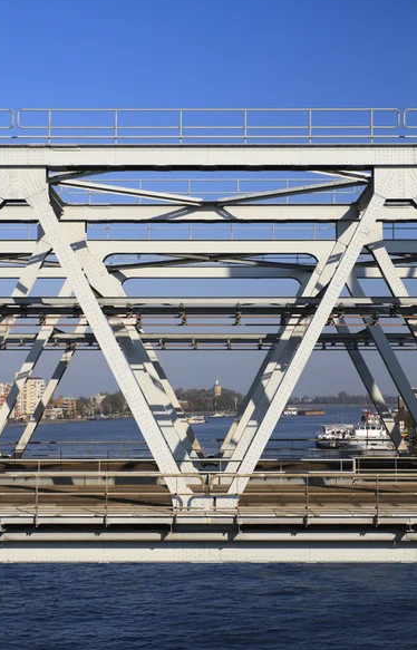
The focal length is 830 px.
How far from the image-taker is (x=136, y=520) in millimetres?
13997

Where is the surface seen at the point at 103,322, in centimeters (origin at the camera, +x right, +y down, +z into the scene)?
(-190, -4, 1504)

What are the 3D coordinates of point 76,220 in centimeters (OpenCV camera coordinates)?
(-322, -256, 2031)

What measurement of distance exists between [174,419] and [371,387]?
6.56 m

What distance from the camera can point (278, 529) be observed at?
1418 centimetres

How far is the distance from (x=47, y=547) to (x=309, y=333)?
589 centimetres

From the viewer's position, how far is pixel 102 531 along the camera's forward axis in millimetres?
14229

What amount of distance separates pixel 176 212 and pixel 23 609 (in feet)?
48.6

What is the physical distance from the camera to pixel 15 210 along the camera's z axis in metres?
22.8

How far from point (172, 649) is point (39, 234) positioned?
1183cm

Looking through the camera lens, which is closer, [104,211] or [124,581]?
[104,211]

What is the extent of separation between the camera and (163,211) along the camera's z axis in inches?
852

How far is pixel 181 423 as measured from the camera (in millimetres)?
26116

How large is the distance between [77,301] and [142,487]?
18.5 ft

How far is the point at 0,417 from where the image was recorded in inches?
1010

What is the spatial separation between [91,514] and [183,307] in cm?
525

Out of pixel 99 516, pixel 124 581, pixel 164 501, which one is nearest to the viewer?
pixel 99 516

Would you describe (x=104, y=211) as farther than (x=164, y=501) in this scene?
Yes

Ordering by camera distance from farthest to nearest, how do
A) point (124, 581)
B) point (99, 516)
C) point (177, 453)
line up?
point (124, 581)
point (177, 453)
point (99, 516)

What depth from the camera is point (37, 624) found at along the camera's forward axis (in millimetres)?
25418

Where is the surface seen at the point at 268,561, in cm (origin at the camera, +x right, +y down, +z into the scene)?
(101, 401, 1412)

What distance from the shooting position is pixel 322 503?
16.6 metres
